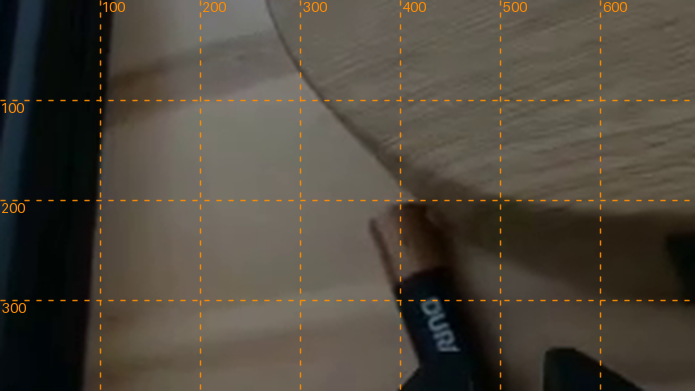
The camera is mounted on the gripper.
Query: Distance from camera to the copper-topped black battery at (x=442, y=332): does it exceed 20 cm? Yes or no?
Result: no
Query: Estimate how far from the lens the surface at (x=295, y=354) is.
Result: 14.0 cm
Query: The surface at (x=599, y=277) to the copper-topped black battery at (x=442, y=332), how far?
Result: 2.5 cm
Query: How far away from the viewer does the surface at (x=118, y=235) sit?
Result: 17.0 cm
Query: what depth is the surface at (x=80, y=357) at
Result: 16.1 cm
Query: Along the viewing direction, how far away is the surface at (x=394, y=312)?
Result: 13.4 cm
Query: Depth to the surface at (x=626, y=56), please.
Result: 9.6 cm
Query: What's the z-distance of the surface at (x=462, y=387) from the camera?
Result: 9.1 cm
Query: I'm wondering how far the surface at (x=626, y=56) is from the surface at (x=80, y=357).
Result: 11.8 cm
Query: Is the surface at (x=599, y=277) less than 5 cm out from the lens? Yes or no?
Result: no
